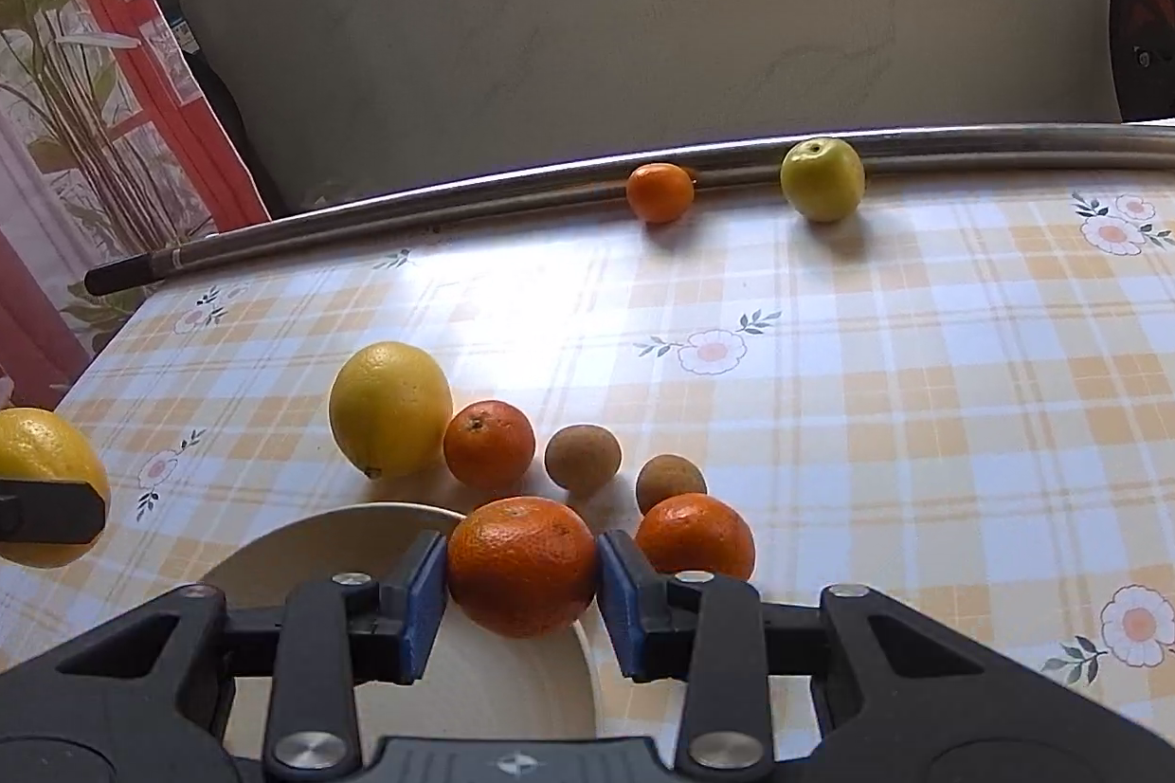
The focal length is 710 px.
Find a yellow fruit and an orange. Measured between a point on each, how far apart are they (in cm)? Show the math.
Yellow fruit: pixel (388, 403), depth ≈ 28.8 cm
Orange: pixel (524, 553), depth ≈ 12.5 cm
Offset in the image plane ≈ 5.8 cm
Depth offset = 28.8 - 12.5 = 16.3 cm
Distance = sqrt(offset in the image plane^2 + depth offset^2) = sqrt(5.8^2 + 16.3^2) = 17.3 cm
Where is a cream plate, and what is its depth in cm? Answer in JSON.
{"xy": [487, 685], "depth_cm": 22.3}
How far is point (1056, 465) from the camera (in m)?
0.204
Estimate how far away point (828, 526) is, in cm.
22.9
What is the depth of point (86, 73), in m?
0.780
